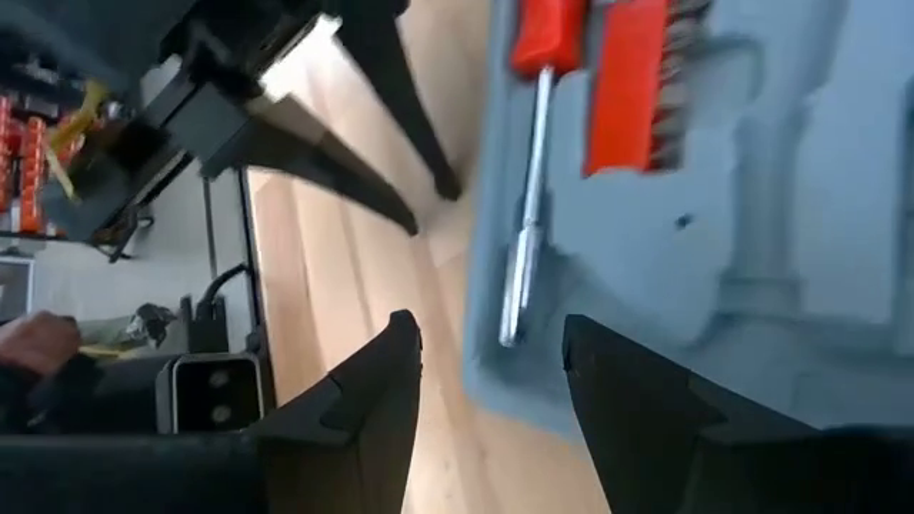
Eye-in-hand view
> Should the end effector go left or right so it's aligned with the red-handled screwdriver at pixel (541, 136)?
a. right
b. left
a
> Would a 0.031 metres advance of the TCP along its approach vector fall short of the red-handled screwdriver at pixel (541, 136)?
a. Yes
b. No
a
